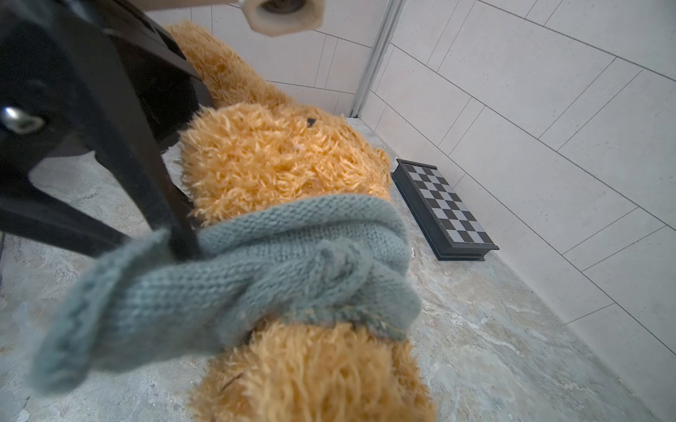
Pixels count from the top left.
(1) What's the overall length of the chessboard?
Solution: ~254 millimeters
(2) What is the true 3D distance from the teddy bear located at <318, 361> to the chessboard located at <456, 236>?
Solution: ~454 millimeters
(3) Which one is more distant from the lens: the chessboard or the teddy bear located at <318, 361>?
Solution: the chessboard
